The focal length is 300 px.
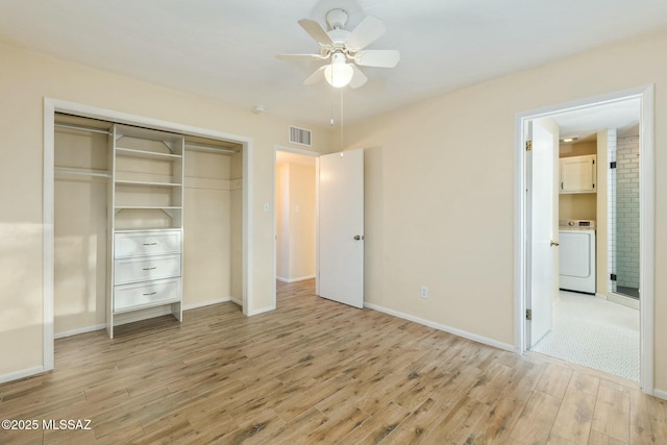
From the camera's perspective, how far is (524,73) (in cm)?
263

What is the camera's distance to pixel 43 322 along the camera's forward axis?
2398 mm

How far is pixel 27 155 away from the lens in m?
2.34

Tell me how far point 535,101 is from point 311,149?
2740 millimetres

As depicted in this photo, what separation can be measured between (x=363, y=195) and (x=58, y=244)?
343cm

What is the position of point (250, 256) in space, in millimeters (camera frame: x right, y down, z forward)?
(-1047, 435, 3732)

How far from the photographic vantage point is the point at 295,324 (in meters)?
3.42

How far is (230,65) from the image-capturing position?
8.43 ft

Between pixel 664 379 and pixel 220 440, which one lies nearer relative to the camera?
pixel 220 440

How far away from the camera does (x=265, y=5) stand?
183 cm

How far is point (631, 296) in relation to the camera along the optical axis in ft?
13.3

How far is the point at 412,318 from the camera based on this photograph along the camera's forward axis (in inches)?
138

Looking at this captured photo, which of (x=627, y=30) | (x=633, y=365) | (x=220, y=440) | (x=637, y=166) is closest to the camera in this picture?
(x=220, y=440)

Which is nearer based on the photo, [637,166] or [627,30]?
[627,30]

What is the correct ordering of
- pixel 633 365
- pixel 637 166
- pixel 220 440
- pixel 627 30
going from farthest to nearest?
pixel 637 166 > pixel 633 365 > pixel 627 30 > pixel 220 440

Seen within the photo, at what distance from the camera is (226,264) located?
4328 millimetres

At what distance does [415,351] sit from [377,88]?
260 cm

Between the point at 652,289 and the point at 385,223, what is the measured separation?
240 cm

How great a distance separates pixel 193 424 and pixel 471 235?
279cm

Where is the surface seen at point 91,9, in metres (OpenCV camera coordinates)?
(-1.53, -1.35, 1.87)

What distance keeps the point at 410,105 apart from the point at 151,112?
280cm

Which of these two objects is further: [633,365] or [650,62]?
[633,365]

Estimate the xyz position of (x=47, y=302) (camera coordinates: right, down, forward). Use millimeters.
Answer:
(-2339, 656, 2414)
